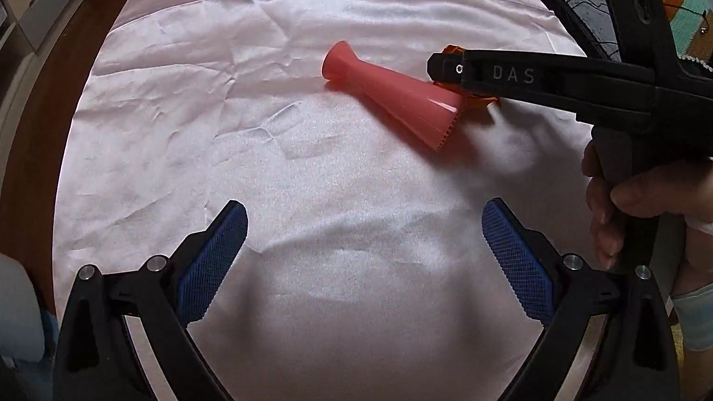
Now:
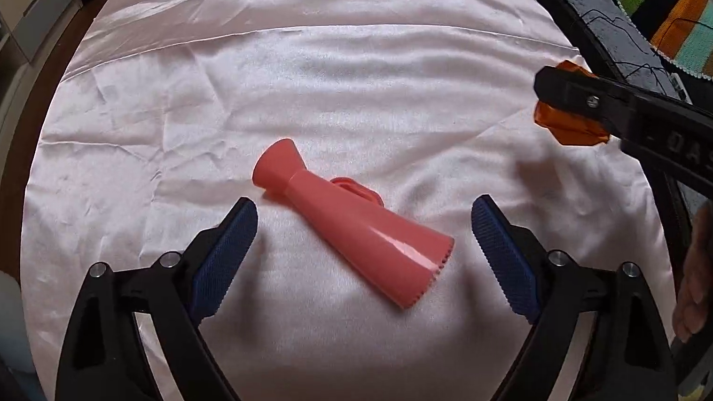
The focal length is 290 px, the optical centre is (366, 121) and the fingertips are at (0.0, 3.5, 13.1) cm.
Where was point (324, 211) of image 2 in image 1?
[379, 81]
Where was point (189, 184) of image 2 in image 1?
[262, 84]
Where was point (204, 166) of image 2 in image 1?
[273, 72]
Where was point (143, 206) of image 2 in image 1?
[217, 103]
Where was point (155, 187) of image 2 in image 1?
[229, 88]
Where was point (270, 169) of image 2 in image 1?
[338, 57]
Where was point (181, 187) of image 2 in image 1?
[254, 86]
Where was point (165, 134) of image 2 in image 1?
[234, 53]
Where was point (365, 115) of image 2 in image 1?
[394, 40]
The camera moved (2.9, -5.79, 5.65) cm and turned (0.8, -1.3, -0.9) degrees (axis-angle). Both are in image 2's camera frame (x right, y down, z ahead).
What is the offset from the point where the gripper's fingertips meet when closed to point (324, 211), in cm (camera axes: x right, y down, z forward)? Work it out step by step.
Match in image 1: (379, 81)
Lens distortion: small
Corrected for the turn = (379, 81) rotated by (-0.8, 1.3, 0.9) degrees = (386, 85)
Parallax in y = 85 - 211 = -126 px
Pixels from centre = 85 - 121 = -36 px
Depth = (focal length * move down - pixels from centre * move ahead) / parallax = (290 * (-5.79) - (-36) * 5.65) / (-126) = (-1679.1 - (-203.4)) / (-126) = -1475.7 / (-126) = 11.7 cm
Right of the camera ≈ -1.8 cm
Down from the camera ≈ 3.8 cm
Offset = (right, down, depth) - fingertips = (-1.8, 3.8, 11.7) - (0.0, 3.5, 13.1) = (-1.8, 0.3, -1.4) cm
Is that point where the fingertips would close? yes
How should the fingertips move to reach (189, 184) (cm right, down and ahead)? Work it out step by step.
Match in image 1: (262, 84)
Lens distortion: too large to triangulate
Depth ≈ 13.2 cm
Right of the camera ≈ -9.5 cm
Down from the camera ≈ 3.4 cm
Offset = (right, down, depth) - fingertips = (-9.5, 3.4, 13.2) - (0.0, 3.5, 13.1) = (-9.5, -0.1, 0.1) cm
Is that point where the fingertips would close? no
